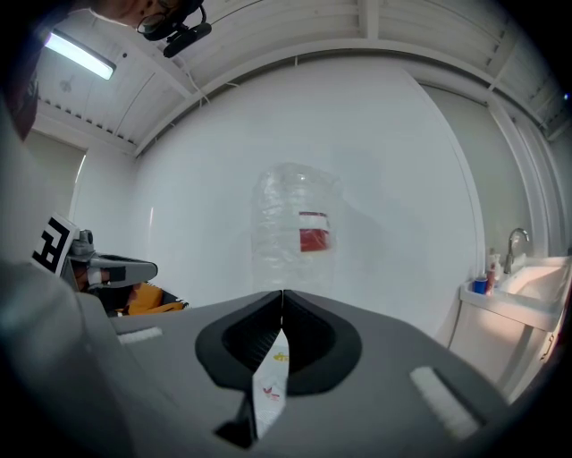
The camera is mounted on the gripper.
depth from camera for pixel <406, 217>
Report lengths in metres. 0.499 m
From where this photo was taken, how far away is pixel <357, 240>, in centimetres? 56.3 cm
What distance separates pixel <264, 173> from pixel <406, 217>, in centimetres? 64.9 cm
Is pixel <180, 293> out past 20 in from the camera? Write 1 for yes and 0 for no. 1
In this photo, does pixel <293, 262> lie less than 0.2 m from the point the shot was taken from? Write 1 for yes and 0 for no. 0
